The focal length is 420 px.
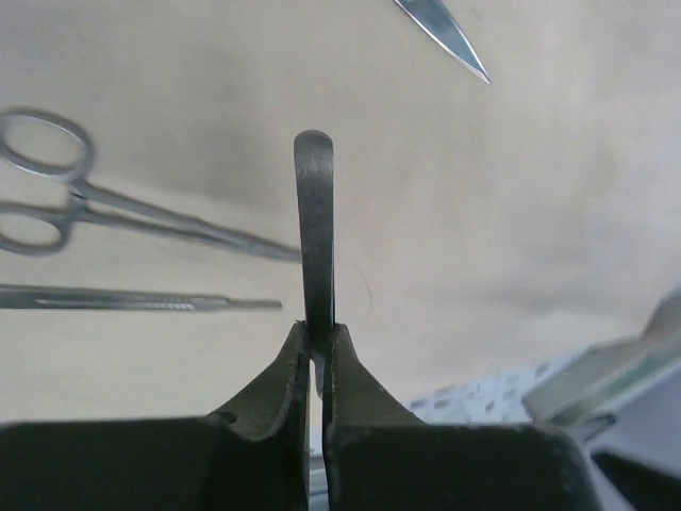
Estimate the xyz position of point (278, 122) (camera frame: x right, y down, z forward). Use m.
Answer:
(-0.024, -0.048, 0.145)

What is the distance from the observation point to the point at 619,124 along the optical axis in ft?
0.636

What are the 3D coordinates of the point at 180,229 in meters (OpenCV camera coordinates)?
(-0.067, -0.012, 0.165)

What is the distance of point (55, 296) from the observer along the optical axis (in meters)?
0.169

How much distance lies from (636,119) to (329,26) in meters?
0.158

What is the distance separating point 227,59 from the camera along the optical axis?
0.412ft

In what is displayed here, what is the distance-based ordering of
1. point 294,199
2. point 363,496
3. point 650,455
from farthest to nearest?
1. point 650,455
2. point 294,199
3. point 363,496

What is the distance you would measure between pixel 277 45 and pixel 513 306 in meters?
0.235

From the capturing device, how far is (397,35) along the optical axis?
0.445 feet

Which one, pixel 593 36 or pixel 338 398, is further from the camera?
pixel 593 36

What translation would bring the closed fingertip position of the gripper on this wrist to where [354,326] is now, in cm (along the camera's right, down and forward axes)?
(1.3, 1.6, 10.2)

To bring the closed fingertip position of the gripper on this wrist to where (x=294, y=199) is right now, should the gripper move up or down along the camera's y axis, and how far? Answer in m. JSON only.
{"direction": "up", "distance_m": 0.049}

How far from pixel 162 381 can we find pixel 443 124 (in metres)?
0.201

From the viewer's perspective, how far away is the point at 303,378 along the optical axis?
9.5 cm

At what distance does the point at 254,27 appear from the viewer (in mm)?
122

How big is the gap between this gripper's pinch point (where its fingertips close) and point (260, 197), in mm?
58

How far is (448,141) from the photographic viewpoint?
17.2 centimetres

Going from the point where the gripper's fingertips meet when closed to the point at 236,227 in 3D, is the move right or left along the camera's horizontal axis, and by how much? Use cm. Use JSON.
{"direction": "left", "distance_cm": 3.8}

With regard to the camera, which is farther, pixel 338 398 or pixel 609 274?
pixel 609 274

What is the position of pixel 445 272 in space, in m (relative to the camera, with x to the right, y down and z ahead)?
(0.056, 0.007, 0.238)

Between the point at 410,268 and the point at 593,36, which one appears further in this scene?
the point at 410,268

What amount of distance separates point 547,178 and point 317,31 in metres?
0.138

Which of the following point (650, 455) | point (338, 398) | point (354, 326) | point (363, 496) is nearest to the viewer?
point (363, 496)

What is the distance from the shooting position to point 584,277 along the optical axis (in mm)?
290

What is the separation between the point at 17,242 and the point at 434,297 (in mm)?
204

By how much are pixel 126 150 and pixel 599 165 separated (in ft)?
0.709

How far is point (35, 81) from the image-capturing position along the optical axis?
115 mm
